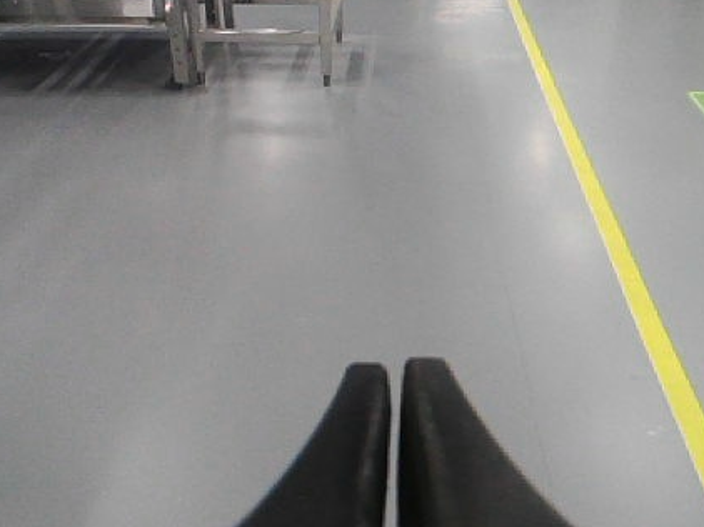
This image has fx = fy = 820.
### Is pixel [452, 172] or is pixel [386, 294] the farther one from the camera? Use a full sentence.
Depth comparison of pixel [452, 172] and pixel [386, 294]: the farther is pixel [452, 172].

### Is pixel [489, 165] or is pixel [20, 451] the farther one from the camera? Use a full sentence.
Depth comparison of pixel [489, 165] and pixel [20, 451]: the farther is pixel [489, 165].

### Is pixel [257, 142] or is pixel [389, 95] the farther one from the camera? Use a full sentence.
Depth comparison of pixel [257, 142] and pixel [389, 95]: the farther is pixel [389, 95].

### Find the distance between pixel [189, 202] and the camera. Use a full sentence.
From the viewpoint of this photo, pixel [189, 202] is 7.1 feet away.

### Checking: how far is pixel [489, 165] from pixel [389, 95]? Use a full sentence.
distance from pixel [489, 165] to pixel [389, 95] is roughly 2.1 feet

